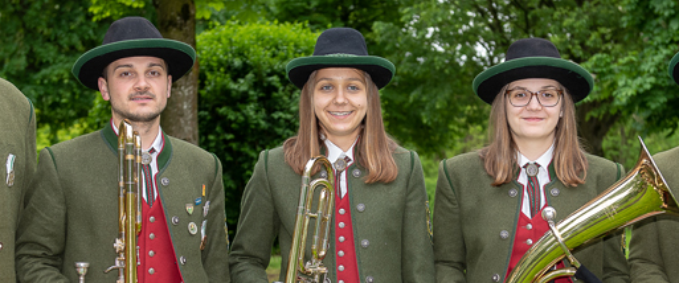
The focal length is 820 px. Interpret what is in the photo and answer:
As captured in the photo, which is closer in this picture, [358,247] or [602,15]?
[358,247]

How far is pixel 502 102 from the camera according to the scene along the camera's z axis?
4.14m

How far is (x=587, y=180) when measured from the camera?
3.98 metres

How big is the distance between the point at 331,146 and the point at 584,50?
21293 mm

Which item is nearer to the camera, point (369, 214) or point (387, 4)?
point (369, 214)

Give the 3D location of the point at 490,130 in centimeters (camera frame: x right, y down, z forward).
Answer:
(78, -6, 424)

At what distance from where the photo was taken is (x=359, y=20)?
89.8 feet

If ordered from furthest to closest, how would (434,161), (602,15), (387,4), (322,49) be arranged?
(434,161), (387,4), (602,15), (322,49)

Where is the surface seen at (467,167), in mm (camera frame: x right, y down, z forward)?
(643, 130, 4121)

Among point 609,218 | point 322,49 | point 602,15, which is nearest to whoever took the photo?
point 609,218

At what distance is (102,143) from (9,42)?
731 inches

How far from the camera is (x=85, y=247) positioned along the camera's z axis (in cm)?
381

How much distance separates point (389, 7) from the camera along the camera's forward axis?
2759cm

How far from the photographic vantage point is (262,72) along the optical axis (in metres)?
12.8

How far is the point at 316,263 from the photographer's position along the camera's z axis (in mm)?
3649

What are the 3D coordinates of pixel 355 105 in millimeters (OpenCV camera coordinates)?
(78, -178, 4040)

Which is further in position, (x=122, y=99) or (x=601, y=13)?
(x=601, y=13)

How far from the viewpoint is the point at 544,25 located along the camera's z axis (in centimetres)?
2551

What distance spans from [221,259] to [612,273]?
75.8 inches

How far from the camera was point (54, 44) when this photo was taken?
21907mm

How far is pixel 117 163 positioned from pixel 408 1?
77.7 feet

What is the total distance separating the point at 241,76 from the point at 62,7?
35.2ft

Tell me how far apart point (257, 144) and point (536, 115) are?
914cm
